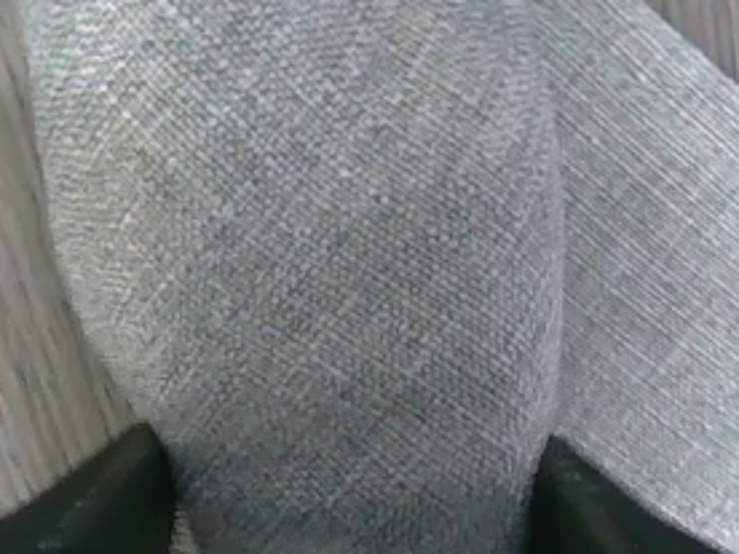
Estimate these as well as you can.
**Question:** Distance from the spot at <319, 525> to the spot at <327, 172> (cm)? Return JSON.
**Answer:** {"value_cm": 4.1}

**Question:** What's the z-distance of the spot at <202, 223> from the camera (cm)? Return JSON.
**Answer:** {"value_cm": 11.5}

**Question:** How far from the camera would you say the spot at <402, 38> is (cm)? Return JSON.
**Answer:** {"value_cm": 11.6}

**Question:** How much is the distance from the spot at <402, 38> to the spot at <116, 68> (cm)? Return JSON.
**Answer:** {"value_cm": 3.1}

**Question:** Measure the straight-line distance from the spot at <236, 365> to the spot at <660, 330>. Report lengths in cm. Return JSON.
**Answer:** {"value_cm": 7.1}

